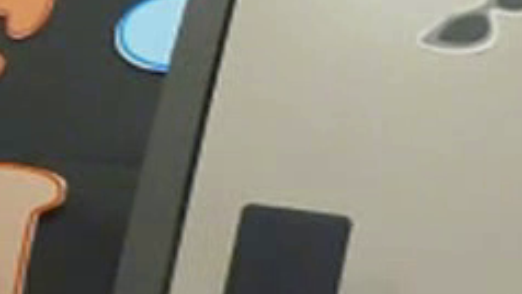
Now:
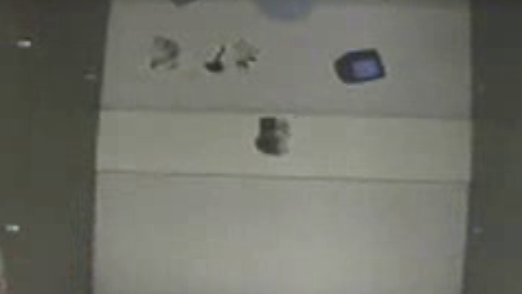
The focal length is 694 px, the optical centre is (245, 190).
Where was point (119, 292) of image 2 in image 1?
out of view
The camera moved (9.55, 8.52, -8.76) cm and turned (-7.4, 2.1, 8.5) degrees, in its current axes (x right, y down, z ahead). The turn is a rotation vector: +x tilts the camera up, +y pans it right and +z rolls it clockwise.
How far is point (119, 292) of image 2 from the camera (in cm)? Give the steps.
Match in image 1: out of view, so can't triangulate
Depth ≈ 72.6 cm
